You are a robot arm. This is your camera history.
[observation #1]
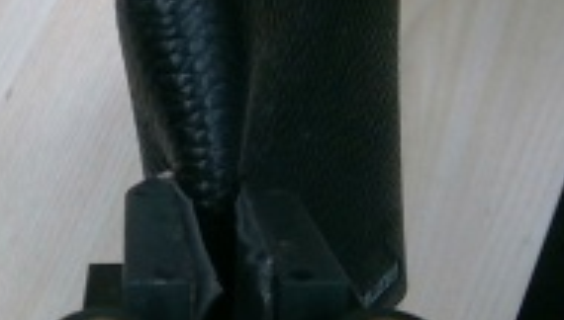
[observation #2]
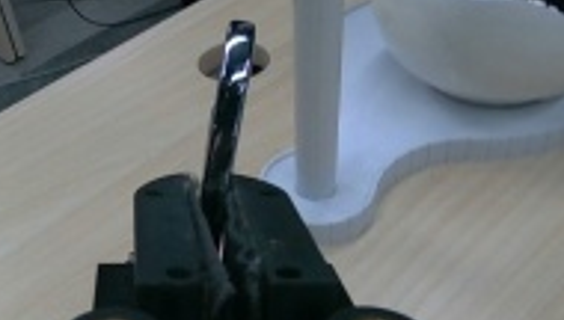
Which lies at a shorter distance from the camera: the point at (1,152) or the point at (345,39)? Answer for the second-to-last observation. point at (345,39)
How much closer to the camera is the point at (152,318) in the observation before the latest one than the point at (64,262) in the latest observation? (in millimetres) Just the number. 235
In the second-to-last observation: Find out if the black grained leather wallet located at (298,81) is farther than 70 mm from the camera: Yes.
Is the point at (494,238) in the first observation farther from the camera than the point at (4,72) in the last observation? No.
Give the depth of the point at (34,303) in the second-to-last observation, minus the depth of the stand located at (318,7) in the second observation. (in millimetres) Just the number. -59
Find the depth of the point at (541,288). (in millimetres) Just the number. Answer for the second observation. 303
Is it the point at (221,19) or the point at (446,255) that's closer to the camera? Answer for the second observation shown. point at (446,255)
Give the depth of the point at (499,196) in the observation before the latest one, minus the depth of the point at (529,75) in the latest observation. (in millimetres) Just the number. -97
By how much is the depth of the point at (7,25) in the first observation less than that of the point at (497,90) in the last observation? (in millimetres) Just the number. 127
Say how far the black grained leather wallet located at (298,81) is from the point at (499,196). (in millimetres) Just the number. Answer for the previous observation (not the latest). 136
